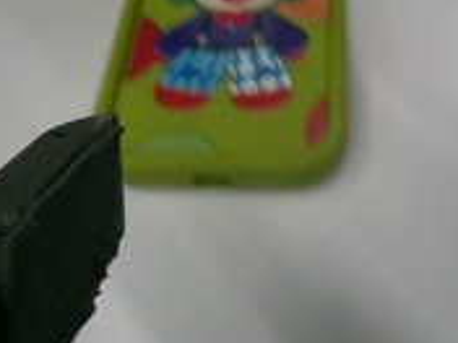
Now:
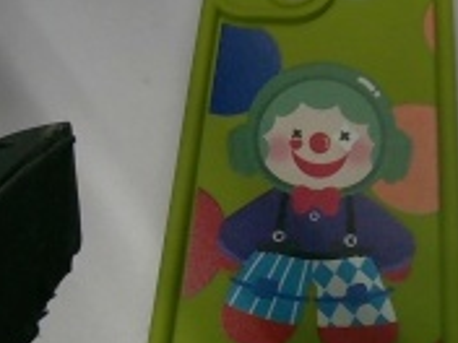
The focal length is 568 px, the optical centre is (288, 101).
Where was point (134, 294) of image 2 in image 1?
[87, 101]
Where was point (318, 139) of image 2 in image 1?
out of view
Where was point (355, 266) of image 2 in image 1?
[261, 55]
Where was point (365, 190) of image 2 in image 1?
[271, 9]
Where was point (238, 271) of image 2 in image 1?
[169, 64]
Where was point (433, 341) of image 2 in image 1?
[319, 98]
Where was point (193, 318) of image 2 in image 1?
[132, 94]
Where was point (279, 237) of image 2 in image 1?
[203, 42]
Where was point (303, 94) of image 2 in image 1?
out of view
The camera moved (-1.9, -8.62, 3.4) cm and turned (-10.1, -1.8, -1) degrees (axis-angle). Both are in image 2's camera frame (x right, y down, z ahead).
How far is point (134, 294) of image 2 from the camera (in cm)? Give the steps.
Match in image 1: (87, 101)
Lens distortion: small
Without the rotation = (87, 101) rotated by (10.1, 1.8, 1) degrees = (105, -3)
Parallax in y = -3 - 294 = -297 px
Pixels from centre = -3 - 101 = -104 px
Depth = (focal length * move down - pixels from centre * move ahead) / parallax = (568 * (-8.62) - (-104) * 3.4) / (-297) = (-4896.16 - (-353.6)) / (-297) = -4542.56 / (-297) = 15.3 cm
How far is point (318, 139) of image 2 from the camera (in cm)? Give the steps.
Match in image 1: out of view, so can't triangulate
Depth ~ 15.3 cm
